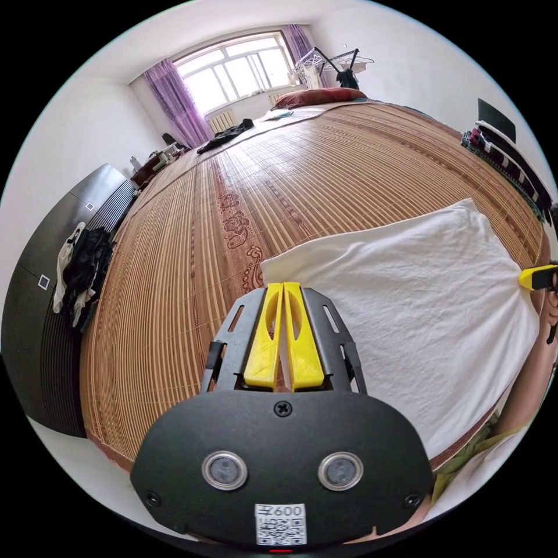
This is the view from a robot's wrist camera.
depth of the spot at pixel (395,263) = 20.2 cm.
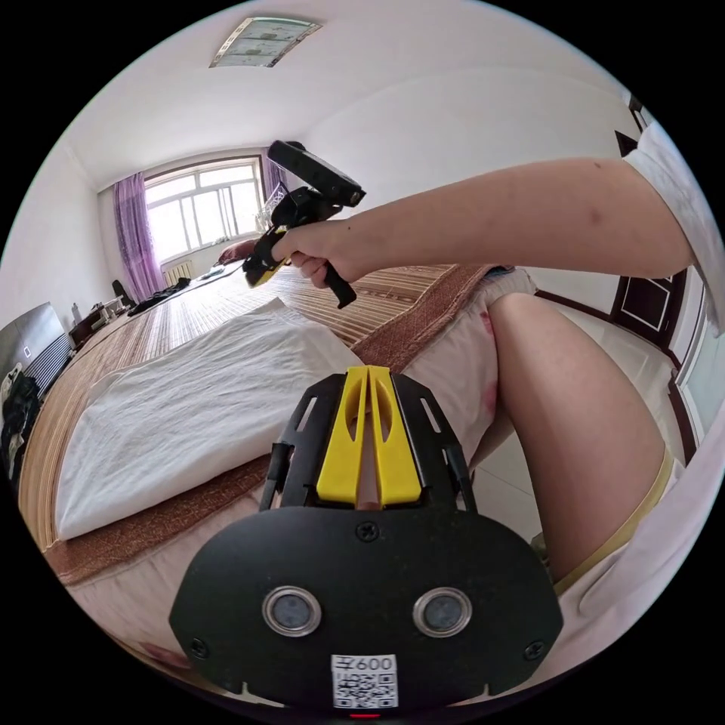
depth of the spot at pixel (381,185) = 280.3 cm.
